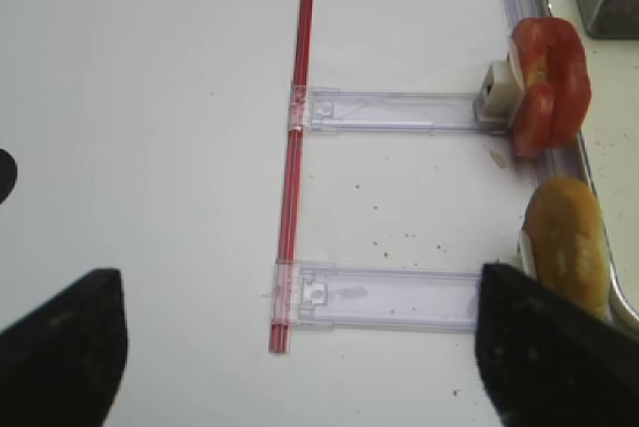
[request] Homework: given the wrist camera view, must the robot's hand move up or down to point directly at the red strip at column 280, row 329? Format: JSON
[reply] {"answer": "down"}
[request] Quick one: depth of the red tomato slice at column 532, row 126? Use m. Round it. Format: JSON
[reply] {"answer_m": 0.34}
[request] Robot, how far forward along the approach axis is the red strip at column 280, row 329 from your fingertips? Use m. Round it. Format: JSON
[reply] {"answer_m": 0.17}
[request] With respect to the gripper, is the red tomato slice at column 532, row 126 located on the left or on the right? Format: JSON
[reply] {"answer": "right"}
